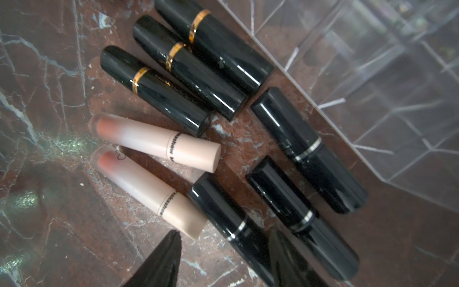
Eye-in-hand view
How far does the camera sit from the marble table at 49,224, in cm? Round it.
It's roughly 15 centimetres from the lens.
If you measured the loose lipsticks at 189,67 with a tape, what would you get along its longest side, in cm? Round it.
Roughly 8 centimetres at its longest.
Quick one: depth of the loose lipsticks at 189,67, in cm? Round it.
The depth is 9 centimetres.
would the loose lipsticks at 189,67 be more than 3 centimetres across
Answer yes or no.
no
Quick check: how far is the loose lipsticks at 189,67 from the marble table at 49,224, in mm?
The distance is about 190 millimetres.
